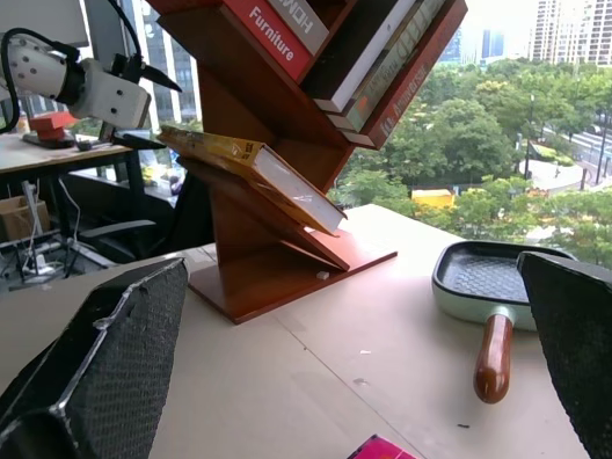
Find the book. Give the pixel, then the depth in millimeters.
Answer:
(252,168), 430 millimeters

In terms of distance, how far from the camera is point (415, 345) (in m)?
0.450

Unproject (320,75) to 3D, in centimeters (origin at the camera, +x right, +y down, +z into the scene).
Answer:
(1.7, -17.1, 51.0)

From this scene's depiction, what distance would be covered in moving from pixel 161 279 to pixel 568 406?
0.078m

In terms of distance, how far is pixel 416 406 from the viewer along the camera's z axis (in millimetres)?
373

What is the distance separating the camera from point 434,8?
1.673 ft

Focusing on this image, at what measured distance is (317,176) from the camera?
0.569 metres

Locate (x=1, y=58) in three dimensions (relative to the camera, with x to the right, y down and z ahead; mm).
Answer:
(-285, -160, 424)

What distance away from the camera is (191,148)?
53.1 centimetres

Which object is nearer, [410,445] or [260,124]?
[410,445]

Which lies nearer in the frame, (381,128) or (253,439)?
(253,439)

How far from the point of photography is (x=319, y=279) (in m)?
0.588

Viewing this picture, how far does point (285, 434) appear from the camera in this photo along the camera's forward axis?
1.188 feet

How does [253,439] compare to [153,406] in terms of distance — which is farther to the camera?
[253,439]

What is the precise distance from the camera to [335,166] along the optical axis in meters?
0.558

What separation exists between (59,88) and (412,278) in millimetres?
456

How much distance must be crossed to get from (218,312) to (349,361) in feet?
0.612

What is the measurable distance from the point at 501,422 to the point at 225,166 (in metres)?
0.350
